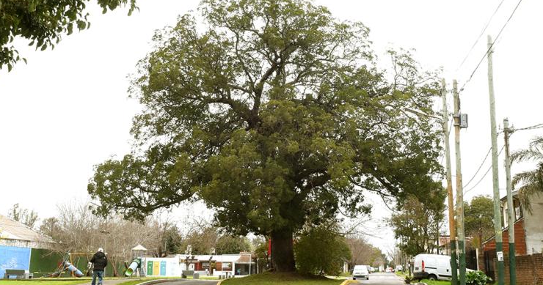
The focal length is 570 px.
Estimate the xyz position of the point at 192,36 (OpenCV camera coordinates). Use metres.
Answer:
(-3.92, -5.25, 28.49)

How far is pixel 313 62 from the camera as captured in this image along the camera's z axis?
94.2 ft

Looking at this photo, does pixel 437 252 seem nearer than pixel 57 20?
No

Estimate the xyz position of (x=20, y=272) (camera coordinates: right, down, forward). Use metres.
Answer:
(-18.24, 9.51, 41.63)

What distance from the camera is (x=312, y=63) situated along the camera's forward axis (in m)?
28.7

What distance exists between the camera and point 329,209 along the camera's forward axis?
31.6 m

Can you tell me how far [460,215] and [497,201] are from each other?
64.2 inches

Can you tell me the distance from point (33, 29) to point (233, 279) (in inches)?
940

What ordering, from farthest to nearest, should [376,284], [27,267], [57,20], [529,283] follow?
[27,267] → [376,284] → [529,283] → [57,20]

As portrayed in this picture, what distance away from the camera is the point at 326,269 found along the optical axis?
33.1 metres

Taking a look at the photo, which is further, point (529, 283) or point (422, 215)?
point (422, 215)

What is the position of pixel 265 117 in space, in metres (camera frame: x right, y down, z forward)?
(-0.28, -1.13, 25.76)

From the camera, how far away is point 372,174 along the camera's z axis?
1107 inches

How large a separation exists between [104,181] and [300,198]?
9933 mm

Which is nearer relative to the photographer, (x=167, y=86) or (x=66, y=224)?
(x=167, y=86)

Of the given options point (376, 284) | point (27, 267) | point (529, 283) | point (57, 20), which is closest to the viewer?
point (57, 20)

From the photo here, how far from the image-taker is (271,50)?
28391 millimetres

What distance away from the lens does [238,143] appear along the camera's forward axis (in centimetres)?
2521

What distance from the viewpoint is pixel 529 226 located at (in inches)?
1404

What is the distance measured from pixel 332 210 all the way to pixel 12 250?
106 ft

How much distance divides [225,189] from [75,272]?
893 inches

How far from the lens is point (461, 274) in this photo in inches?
850

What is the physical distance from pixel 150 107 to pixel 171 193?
4890 mm
